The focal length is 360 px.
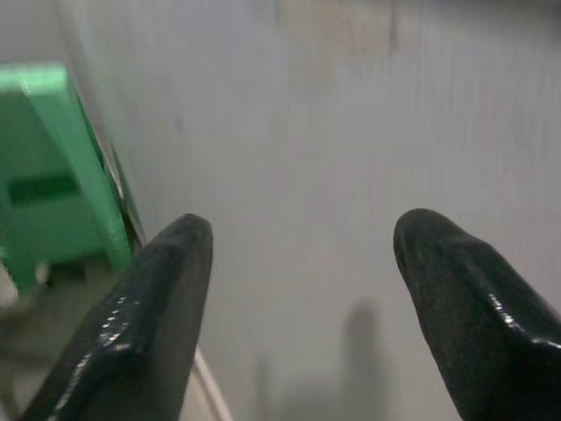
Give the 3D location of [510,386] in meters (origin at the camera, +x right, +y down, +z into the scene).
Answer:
(0.039, 0.030, 0.060)

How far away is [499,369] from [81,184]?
1.112 meters

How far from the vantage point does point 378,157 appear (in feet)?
0.498

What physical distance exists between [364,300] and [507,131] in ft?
0.372

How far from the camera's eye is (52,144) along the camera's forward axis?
92.7 cm

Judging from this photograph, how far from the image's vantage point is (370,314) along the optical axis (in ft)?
0.615

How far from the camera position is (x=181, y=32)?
12.74 inches

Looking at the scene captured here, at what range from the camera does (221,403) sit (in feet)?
2.494

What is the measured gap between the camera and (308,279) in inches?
9.45

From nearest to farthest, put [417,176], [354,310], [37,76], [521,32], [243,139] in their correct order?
[521,32], [417,176], [354,310], [243,139], [37,76]

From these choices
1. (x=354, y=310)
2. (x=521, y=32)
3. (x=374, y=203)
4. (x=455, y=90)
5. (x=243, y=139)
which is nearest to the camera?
(x=521, y=32)

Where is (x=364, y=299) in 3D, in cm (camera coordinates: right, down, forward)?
(4.6, 4.8, 18.9)

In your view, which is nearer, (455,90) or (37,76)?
(455,90)

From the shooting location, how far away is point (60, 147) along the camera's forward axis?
93.7cm

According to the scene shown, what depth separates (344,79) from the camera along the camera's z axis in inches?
6.12

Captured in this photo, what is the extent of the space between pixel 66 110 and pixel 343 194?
0.952m

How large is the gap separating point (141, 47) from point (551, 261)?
1.679ft

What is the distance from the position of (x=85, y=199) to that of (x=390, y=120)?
1078 millimetres

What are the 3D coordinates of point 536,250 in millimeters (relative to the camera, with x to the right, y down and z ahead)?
(78, 12, 106)

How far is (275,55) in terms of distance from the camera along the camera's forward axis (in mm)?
198

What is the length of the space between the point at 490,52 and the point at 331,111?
77mm

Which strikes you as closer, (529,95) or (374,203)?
(529,95)

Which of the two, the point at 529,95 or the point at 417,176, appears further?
the point at 417,176
